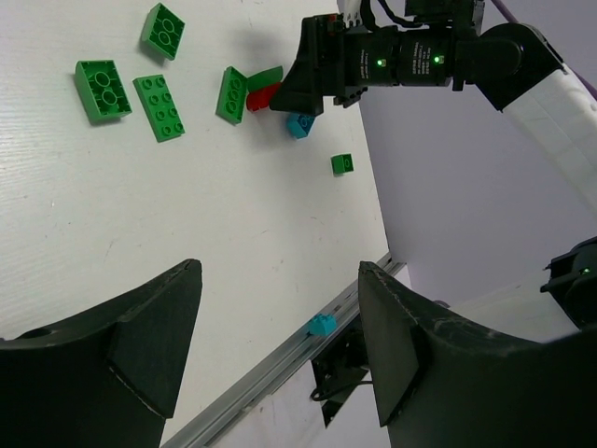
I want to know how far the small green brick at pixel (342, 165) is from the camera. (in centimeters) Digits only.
63.2
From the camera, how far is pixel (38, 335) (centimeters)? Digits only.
7.3
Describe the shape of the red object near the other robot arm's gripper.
It is a small rectangular block.
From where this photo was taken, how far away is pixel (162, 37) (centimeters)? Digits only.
37.5
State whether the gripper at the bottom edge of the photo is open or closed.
It is open.
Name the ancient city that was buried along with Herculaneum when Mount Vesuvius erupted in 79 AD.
Pompeii
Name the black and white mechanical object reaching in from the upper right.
A robot arm
